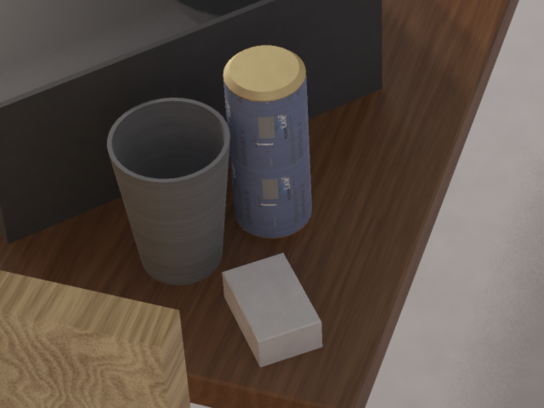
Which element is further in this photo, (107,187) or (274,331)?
(107,187)

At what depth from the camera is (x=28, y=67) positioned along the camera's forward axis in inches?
56.71

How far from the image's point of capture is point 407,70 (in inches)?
56.02

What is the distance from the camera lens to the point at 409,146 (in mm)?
1366

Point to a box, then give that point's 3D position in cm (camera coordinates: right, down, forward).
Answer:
[272, 309], at (0.0, 6.8, 122.7)

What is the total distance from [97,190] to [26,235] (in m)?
0.057

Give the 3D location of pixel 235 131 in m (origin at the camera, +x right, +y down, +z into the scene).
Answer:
(-0.023, -0.047, 1.244)

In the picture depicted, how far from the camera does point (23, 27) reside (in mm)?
1474

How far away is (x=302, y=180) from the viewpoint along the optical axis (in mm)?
1278

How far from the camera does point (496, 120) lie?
2.600 meters

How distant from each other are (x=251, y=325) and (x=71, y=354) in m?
0.448

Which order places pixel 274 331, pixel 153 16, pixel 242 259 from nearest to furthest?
pixel 274 331 < pixel 242 259 < pixel 153 16

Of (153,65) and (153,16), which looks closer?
(153,65)

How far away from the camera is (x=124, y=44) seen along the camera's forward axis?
57.25 inches

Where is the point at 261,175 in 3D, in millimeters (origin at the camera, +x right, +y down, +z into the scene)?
(-7, -19, 1260)

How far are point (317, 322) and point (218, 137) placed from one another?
0.451ft

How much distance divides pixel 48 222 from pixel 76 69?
0.529 ft

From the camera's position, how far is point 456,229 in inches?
96.85

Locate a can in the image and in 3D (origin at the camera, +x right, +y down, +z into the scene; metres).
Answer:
(269, 140), at (-0.002, -0.041, 1.237)
